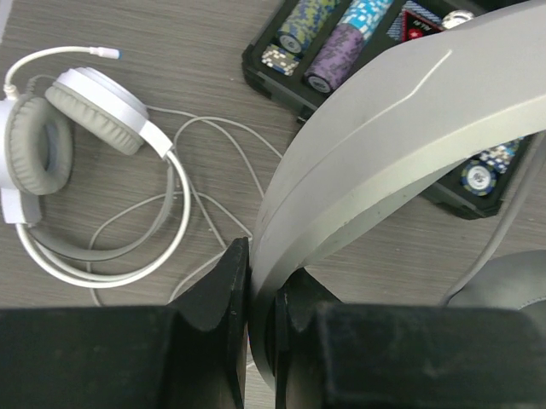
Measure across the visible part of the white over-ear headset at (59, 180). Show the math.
Physical size ≈ 17.2 cm
Edges: (3, 213), (155, 126)
Size in the image = √((155 − 3)² + (213 − 126)²) = 175 px
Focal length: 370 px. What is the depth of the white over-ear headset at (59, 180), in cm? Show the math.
Distance from the camera = focal length × physical size ÷ size in the image = 370 × 17.2 ÷ 175 = 36.4 cm
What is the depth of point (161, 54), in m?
0.452
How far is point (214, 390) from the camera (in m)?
0.056
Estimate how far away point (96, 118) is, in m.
0.344
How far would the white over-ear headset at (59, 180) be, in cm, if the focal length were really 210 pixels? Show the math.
Distance from the camera = focal length × physical size ÷ size in the image = 210 × 17.2 ÷ 175 = 20.6 cm
